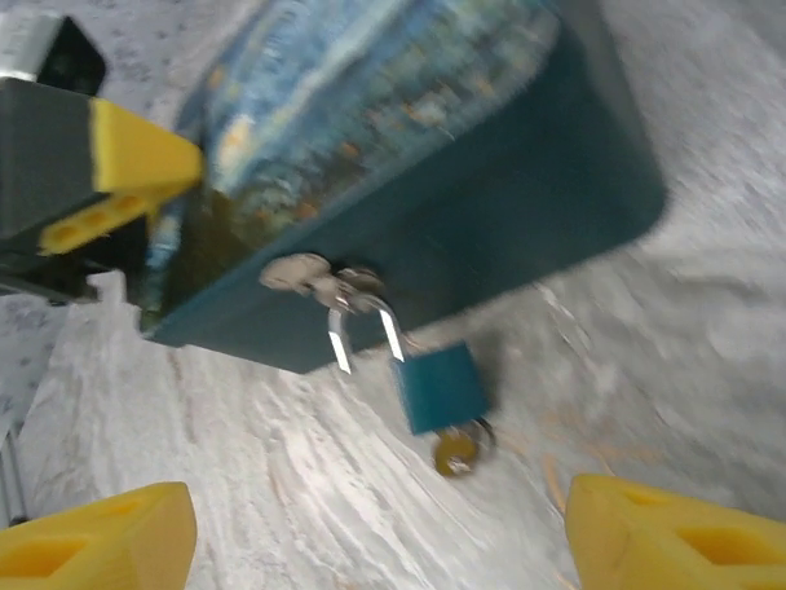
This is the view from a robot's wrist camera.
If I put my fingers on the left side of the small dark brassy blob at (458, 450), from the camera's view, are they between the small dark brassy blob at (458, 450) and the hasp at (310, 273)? yes
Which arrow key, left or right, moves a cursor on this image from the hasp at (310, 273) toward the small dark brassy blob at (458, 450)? right
